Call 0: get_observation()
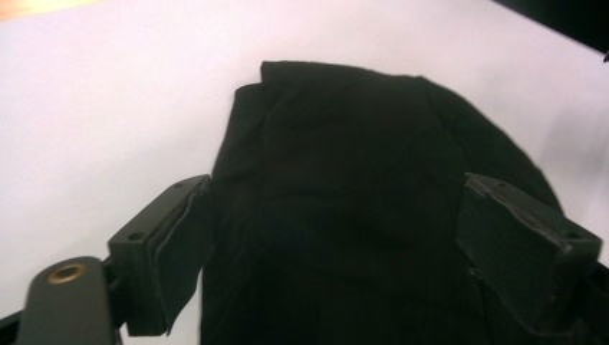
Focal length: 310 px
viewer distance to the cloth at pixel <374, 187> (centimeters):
19.3
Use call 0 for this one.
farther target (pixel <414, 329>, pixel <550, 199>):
pixel <550, 199>
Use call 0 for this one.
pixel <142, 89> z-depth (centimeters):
23.0
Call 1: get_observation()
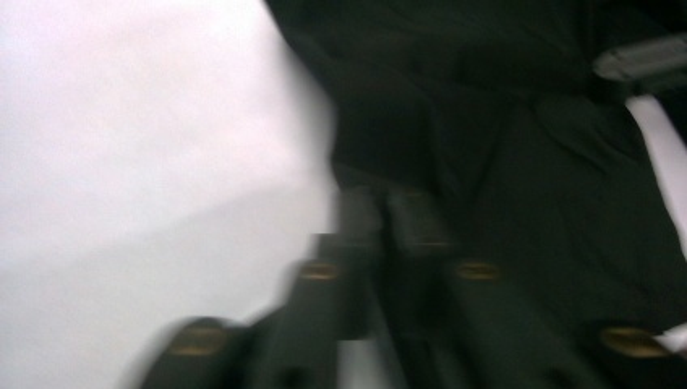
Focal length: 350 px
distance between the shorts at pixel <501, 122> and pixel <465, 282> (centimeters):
13.7
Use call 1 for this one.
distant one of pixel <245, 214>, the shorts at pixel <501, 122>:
shorts at pixel <501, 122>
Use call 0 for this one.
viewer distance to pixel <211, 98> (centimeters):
23.5
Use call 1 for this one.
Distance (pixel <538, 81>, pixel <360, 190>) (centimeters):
14.2
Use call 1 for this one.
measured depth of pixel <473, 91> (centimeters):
17.8
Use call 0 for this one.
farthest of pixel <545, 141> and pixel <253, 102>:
pixel <545, 141>
